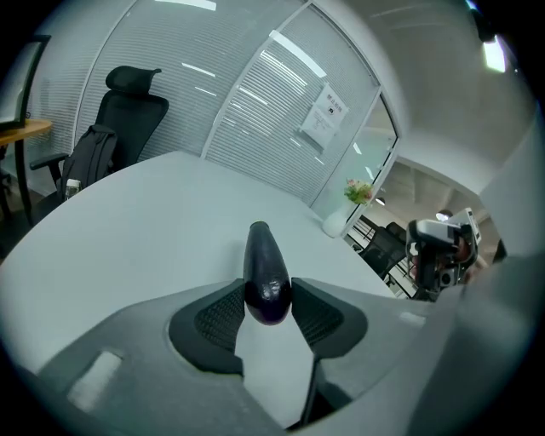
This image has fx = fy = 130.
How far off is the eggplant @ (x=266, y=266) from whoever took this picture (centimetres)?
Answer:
Around 11.9 centimetres.
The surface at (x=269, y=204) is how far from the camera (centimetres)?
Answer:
Roughly 60.3 centimetres.
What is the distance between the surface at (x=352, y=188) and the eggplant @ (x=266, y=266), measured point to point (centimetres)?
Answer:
Estimated: 58.9 centimetres.
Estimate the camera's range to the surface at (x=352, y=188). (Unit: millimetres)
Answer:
533 millimetres or so.
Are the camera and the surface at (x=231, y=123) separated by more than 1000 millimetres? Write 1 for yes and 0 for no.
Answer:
0
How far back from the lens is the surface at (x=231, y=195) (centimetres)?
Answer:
I'd estimate 47.9 centimetres.
